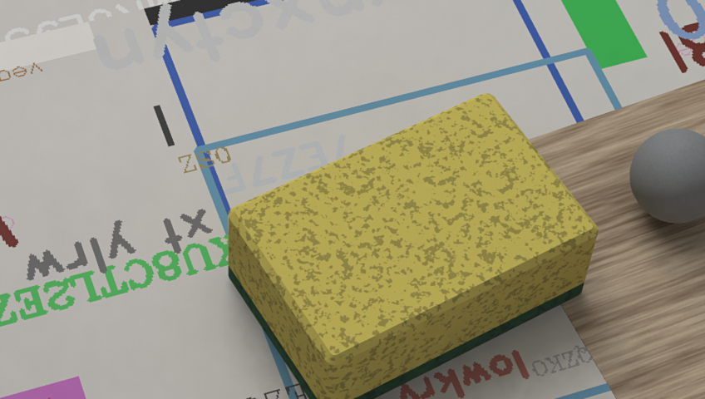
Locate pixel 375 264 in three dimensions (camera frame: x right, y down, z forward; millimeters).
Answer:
(7, 20, 607)

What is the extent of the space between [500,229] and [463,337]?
36 millimetres

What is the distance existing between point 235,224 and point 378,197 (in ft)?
0.15

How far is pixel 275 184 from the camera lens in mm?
668

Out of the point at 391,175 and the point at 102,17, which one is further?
the point at 102,17

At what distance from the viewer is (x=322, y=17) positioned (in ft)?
2.33

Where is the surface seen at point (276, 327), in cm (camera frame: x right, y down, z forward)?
(-2.4, 4.0, 62.0)

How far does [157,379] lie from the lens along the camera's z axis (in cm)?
62.3

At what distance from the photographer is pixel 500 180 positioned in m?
0.63

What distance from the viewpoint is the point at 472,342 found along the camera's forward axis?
630 mm

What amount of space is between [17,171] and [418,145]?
137 mm

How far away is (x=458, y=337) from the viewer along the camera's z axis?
621 millimetres

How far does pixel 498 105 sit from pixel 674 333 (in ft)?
0.30

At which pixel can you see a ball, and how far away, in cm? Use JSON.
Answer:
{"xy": [670, 175], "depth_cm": 64.4}

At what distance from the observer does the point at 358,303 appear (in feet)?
1.96

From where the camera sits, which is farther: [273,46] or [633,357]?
[273,46]

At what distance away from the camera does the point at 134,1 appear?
71.1 cm

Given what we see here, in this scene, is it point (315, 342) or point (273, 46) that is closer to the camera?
point (315, 342)
